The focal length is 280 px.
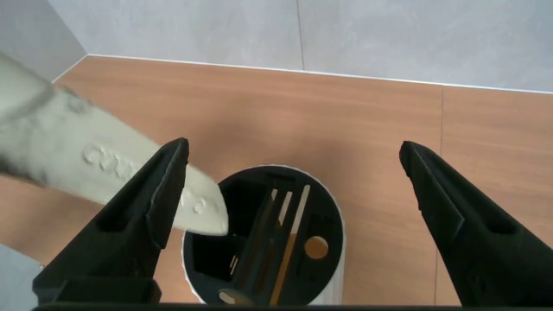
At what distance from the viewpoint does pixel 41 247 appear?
1.691ft

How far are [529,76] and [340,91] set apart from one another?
1.134 ft

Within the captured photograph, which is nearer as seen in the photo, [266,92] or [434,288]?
[434,288]

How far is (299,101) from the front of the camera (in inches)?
26.77

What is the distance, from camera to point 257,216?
0.875ft

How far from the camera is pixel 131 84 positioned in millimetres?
889

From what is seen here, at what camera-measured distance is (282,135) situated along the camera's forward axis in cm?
62.3

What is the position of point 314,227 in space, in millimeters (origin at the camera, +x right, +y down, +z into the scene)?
(36, 65, 252)

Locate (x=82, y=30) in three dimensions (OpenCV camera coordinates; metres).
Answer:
(-0.601, -0.389, 0.883)

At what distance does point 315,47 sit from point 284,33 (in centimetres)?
7.7

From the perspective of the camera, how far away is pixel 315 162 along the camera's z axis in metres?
0.553

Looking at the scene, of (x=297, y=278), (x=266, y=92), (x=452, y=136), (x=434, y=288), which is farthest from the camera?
(x=266, y=92)

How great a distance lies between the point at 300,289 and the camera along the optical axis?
22.1cm

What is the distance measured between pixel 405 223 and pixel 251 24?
52.0cm

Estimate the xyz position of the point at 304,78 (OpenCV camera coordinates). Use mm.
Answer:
(74, -190, 702)

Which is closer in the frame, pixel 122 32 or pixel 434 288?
pixel 434 288

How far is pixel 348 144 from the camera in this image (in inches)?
22.51

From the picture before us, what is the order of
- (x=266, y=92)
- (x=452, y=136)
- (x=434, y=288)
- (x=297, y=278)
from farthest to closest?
(x=266, y=92) > (x=452, y=136) > (x=434, y=288) > (x=297, y=278)

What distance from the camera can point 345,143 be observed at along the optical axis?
573 mm

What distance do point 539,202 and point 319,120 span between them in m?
0.398

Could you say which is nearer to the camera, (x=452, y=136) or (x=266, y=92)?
(x=452, y=136)

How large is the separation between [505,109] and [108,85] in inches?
41.65

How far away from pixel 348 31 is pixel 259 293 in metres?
0.529
